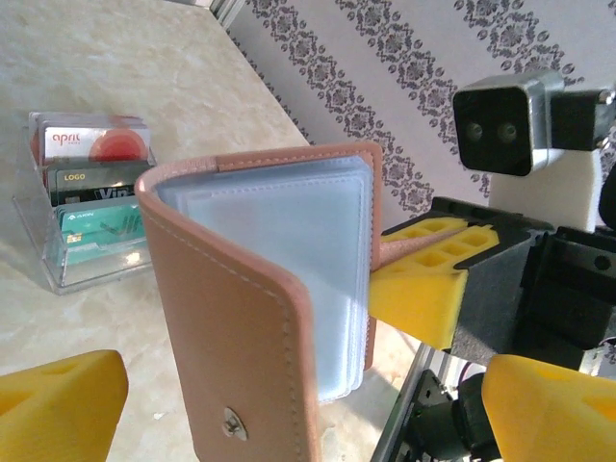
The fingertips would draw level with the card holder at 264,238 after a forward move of 0.036 m.
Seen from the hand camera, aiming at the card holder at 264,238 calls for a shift up.
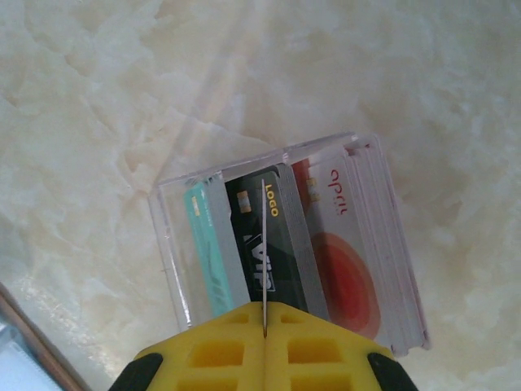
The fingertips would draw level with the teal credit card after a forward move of 0.083 m.
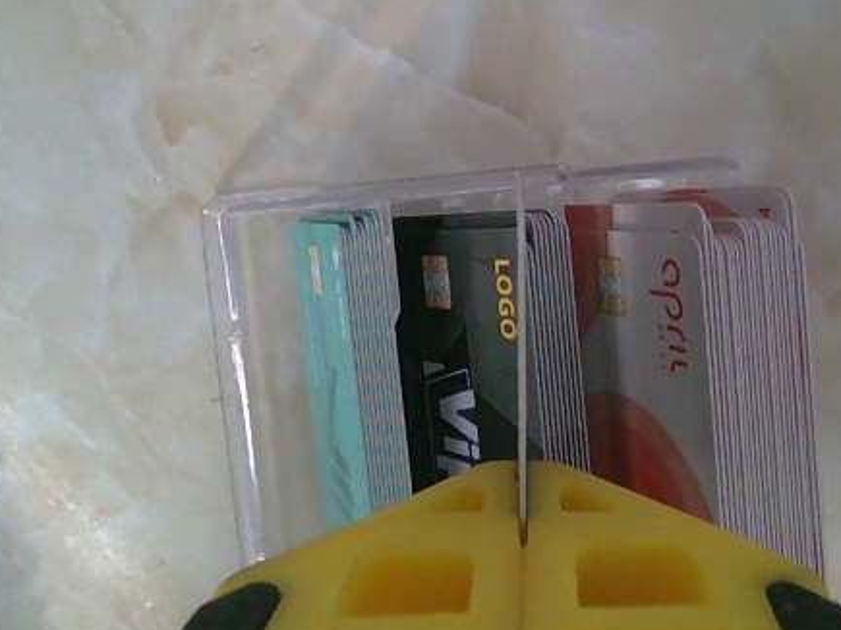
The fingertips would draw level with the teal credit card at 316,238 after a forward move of 0.072 m.
